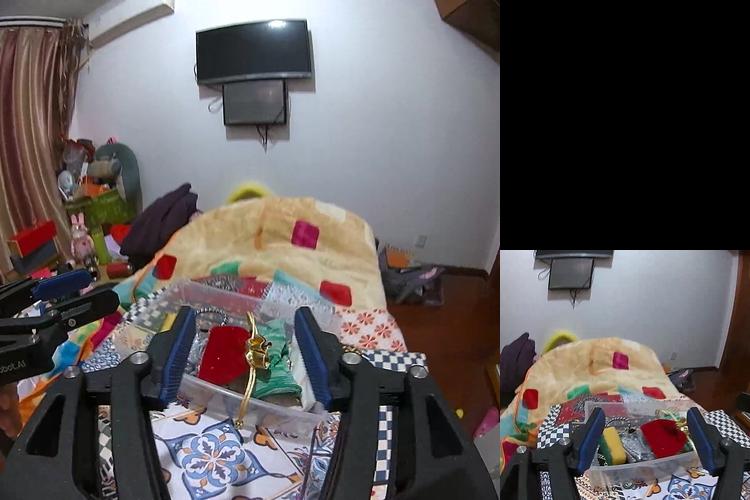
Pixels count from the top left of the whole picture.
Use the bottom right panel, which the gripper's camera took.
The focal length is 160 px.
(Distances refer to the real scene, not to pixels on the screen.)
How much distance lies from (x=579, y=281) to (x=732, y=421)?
1.452 metres

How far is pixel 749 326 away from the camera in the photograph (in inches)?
58.23

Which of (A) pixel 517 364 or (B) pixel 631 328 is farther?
(B) pixel 631 328

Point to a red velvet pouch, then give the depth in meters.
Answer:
(664, 442), 0.245 meters

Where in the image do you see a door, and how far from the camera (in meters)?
(749, 320), 1.468 meters

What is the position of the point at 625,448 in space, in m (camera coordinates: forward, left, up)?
(0.245, 0.002, -0.123)

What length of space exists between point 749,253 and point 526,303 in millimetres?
2781

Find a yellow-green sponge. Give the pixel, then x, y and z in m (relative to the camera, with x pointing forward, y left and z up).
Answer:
(613, 445), at (0.240, 0.021, -0.114)

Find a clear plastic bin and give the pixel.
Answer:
(636,468)

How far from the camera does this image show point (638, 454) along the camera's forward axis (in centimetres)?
22.7

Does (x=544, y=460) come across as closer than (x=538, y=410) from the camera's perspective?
Yes

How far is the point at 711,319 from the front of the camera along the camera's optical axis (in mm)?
1803

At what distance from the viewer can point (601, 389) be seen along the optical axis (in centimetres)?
58.4

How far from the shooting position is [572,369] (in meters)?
0.706

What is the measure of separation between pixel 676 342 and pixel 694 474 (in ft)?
5.790

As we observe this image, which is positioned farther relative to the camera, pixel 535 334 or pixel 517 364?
pixel 535 334

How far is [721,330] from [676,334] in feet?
2.708

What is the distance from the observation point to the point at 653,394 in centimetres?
64.9

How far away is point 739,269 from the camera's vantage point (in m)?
1.398

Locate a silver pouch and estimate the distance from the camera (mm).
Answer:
(635, 448), 240 mm

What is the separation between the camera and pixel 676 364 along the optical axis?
198.5cm

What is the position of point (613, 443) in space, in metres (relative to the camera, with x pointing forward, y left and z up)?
(0.243, 0.022, -0.113)
